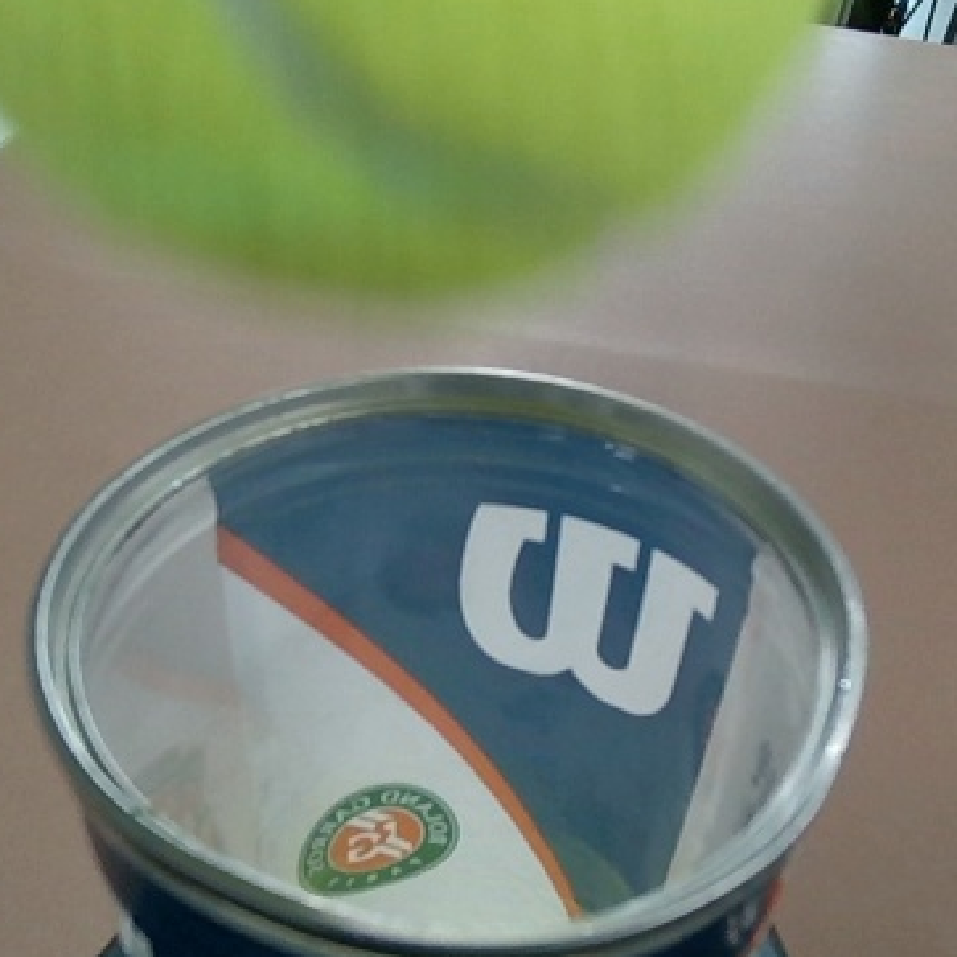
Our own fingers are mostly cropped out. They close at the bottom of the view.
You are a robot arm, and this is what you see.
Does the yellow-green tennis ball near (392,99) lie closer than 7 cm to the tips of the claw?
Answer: Nope
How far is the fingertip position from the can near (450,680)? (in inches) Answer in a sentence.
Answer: Distance from the claw tips to the can near (450,680) is estimated at 1.7 in.
